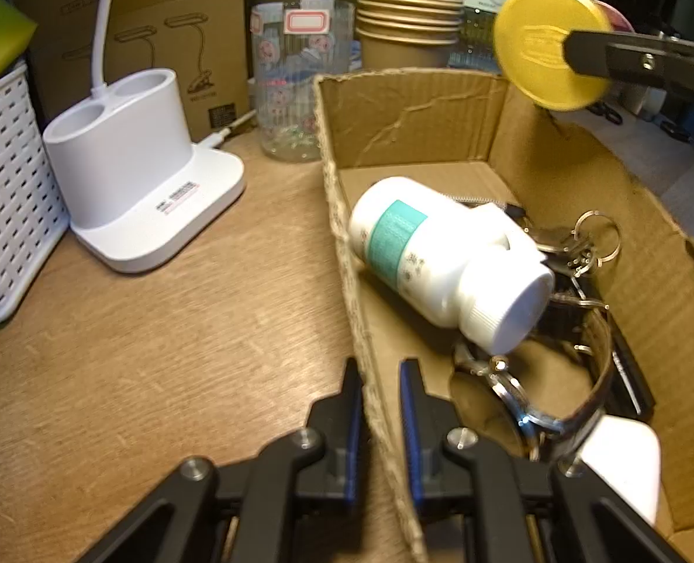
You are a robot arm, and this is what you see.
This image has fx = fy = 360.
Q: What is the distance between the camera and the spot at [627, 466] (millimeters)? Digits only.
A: 79
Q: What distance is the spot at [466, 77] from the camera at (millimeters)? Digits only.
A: 180
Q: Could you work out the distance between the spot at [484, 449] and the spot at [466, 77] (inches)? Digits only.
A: 7.8
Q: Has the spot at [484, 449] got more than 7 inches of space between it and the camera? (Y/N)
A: N
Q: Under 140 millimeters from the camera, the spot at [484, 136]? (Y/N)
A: N
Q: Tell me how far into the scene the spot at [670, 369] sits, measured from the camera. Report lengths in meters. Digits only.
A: 0.096
